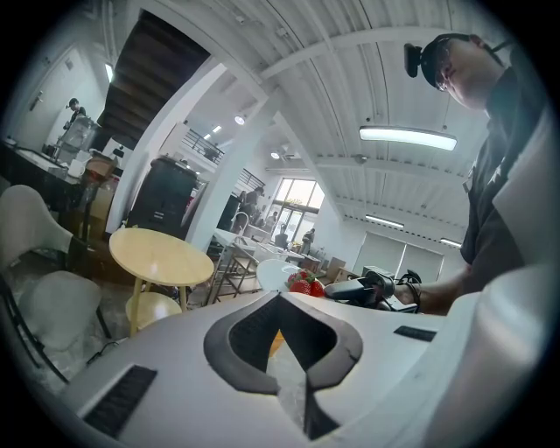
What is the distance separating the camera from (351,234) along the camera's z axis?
474.7 centimetres

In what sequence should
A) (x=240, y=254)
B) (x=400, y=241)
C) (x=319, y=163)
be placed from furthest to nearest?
(x=400, y=241), (x=319, y=163), (x=240, y=254)

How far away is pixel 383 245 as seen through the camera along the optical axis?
13.701ft

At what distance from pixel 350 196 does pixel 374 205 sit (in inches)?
28.10

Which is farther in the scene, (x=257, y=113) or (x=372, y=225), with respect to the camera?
(x=372, y=225)

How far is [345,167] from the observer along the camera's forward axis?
208.9 centimetres

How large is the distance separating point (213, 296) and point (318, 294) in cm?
132.7

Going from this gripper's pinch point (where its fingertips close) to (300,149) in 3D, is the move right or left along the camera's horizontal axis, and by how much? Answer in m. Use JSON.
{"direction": "right", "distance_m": 0.348}

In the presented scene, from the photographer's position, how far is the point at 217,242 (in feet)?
5.245

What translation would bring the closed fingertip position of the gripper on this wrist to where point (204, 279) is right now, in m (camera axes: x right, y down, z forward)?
(-0.346, 0.198, 0.415)

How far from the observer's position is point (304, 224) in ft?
18.266

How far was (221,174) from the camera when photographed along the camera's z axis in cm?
115.0

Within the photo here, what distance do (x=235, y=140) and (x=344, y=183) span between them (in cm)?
255.4

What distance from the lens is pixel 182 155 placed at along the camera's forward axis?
369.5cm

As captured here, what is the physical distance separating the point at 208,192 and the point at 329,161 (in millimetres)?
2082

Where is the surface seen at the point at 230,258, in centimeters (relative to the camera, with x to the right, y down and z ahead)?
(-44.3, 31.5, 114.3)

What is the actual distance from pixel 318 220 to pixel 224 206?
468.2cm

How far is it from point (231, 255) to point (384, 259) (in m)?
5.301

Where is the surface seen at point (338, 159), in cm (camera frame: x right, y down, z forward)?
(105.6, -115.7, 211.2)

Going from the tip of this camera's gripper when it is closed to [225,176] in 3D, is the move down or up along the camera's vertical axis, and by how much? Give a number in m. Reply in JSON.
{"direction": "up", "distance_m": 0.517}

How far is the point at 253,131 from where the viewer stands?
1.229 m

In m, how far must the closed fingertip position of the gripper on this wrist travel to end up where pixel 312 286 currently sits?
0.114

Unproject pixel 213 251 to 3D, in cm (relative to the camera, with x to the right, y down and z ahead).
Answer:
(-86.6, 36.5, 162.9)

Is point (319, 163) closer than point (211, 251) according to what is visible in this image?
No

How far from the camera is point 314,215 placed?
543.4cm

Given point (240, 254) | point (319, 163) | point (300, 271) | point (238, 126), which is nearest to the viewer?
point (300, 271)

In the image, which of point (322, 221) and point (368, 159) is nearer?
point (368, 159)
